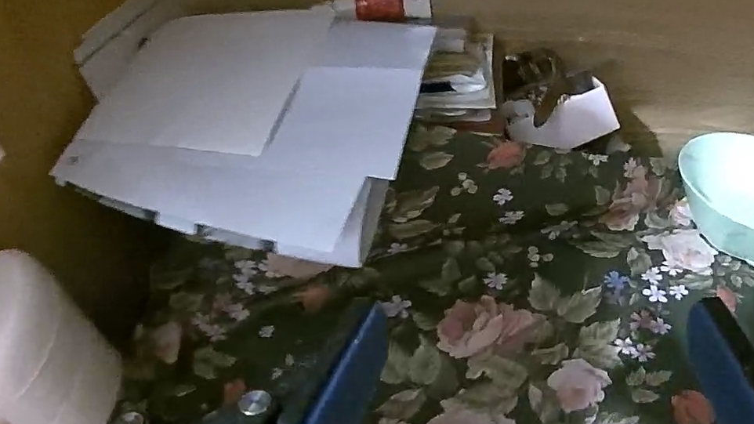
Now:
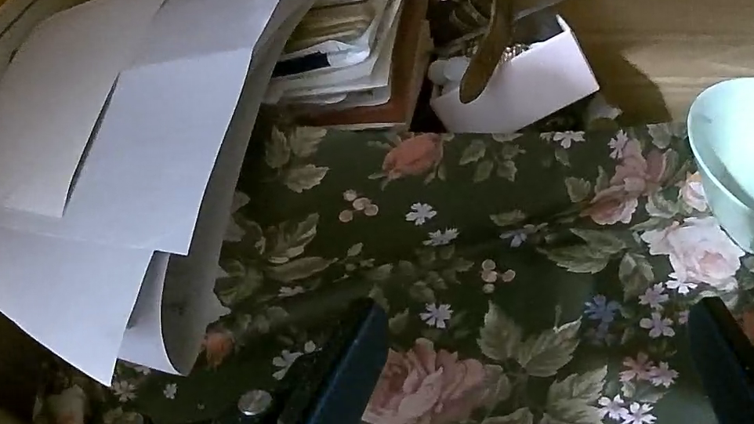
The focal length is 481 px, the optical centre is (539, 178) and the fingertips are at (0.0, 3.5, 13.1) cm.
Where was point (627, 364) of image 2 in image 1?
[634, 317]
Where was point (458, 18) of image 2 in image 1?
[524, 72]
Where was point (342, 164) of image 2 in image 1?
[461, 154]
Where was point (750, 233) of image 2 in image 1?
[721, 233]
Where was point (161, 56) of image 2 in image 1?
[342, 64]
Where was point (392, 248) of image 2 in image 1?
[478, 220]
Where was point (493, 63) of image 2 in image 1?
[553, 103]
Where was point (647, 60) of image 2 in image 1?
[649, 115]
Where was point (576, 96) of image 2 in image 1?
[604, 131]
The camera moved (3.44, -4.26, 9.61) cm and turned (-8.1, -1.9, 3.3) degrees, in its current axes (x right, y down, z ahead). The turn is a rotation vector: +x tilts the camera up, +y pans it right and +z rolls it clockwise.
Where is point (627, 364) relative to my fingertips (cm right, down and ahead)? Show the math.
Match in image 1: (634, 317)
Lens distortion: small
Without the rotation = (634, 317) rotated by (8.1, 1.9, -3.3) degrees = (653, 241)
Shift in y = 241 - 364 = -123 px
Pixels from centre = 241 - 178 = 63 px
Depth = (focal length · move down - pixels from centre · move ahead) / shift = (481 · (-4.26) - 63 · 9.61) / (-123) = (-2049.06 - 605.43) / (-123) = -2654.49 / (-123) = 21.6 cm
Right of the camera ≈ 4.2 cm
Down from the camera ≈ 8.9 cm
Offset = (right, down, depth) - fingertips = (4.2, 8.9, 21.6) - (0.0, 3.5, 13.1) = (4.2, 5.4, 8.5) cm
Between the fingers? no
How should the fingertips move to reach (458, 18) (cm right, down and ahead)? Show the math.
Match in image 1: (524, 72)
Lens distortion: small
Without the rotation = (524, 72) rotated by (8.1, 1.9, -3.3) degrees = (531, -1)
Shift in x = 531 - 458 = 73 px
Pixels from centre = 531 - 539 = -8 px
Depth = (focal length · move right - pixels from centre · move ahead) / shift = (481 · 3.44 - (-8) · 9.61) / 73 = (1654.64 - (-76.88)) / 73 = 1731.52 / 73 = 23.7 cm
Right of the camera ≈ -4.2 cm
Down from the camera ≈ -8.3 cm
Offset = (right, down, depth) - fingertips = (-4.2, -8.3, 23.7) - (0.0, 3.5, 13.1) = (-4.2, -11.8, 10.6) cm
Between the fingers? no
